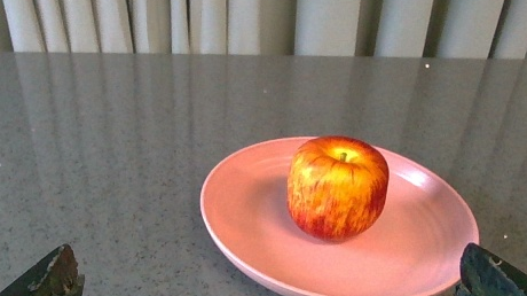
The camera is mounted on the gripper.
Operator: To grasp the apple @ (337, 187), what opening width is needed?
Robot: About 0.065 m
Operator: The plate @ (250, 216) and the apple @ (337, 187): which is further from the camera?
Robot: The plate
